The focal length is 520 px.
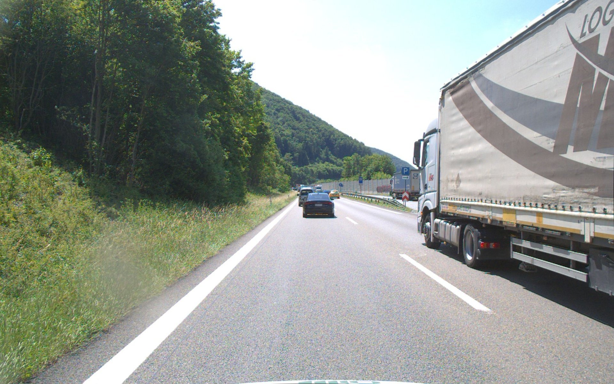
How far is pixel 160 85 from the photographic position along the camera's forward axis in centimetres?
2606

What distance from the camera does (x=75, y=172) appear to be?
22593 mm

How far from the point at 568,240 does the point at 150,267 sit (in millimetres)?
6374

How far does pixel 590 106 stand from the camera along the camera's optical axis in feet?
20.9

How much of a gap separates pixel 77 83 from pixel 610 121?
32.1 meters

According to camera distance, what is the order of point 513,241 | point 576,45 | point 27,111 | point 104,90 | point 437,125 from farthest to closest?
point 27,111 → point 104,90 → point 437,125 → point 513,241 → point 576,45

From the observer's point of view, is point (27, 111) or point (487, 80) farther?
point (27, 111)

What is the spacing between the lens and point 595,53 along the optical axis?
20.7 feet

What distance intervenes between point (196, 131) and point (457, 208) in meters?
19.4

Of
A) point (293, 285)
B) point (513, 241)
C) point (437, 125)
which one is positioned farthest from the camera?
point (437, 125)

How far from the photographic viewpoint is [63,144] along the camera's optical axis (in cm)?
2881

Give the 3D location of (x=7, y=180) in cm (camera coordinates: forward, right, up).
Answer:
(1640, -968, 25)

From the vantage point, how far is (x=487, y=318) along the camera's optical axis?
20.9 feet

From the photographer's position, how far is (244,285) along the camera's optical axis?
8.51m

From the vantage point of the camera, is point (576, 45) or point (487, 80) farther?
point (487, 80)

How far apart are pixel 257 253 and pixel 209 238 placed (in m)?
1.58

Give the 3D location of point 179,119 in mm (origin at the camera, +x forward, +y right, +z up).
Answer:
(26263, -6759, 3358)

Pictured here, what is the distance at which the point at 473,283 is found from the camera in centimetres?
888

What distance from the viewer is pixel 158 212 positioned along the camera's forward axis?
62.2 ft

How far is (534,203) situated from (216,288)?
5096 mm

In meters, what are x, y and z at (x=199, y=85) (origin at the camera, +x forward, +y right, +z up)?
(30.74, -6.68, 5.85)

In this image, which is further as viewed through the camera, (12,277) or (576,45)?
(12,277)

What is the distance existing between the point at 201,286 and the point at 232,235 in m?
7.83
